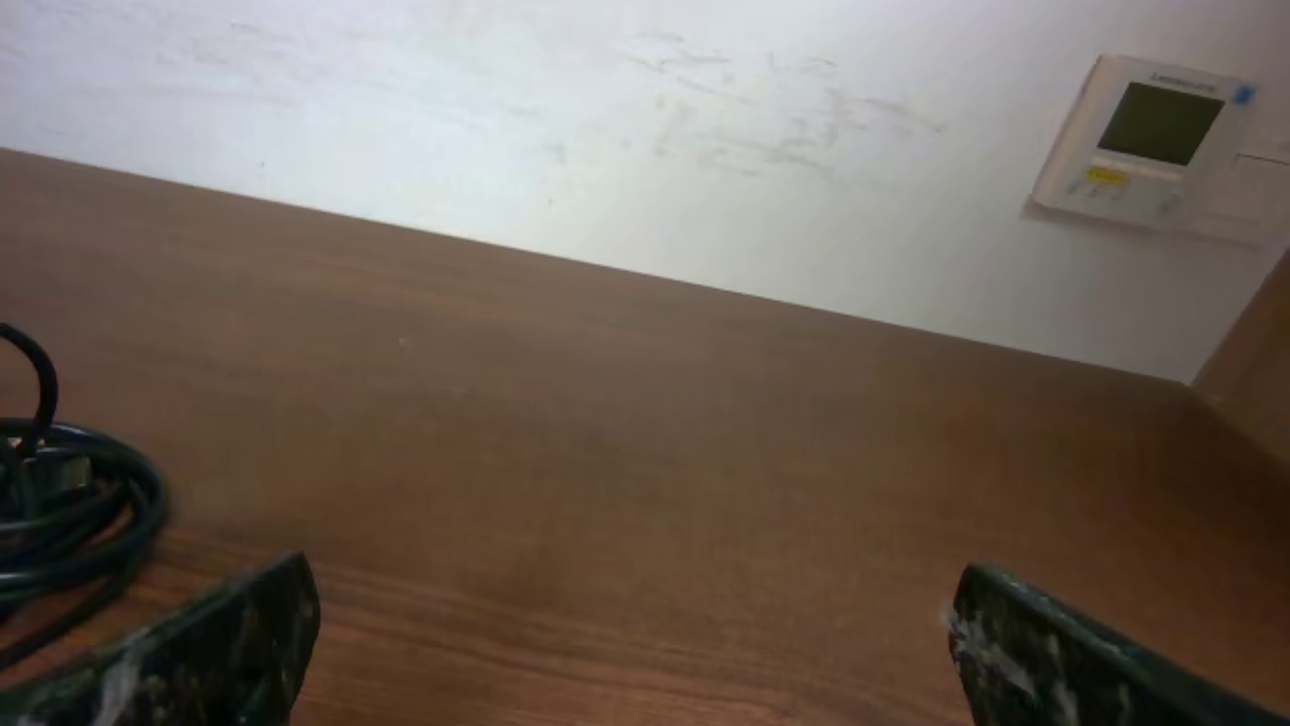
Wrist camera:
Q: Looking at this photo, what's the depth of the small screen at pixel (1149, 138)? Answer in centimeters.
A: 54.8 centimeters
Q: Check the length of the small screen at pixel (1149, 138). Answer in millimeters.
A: 82 millimeters
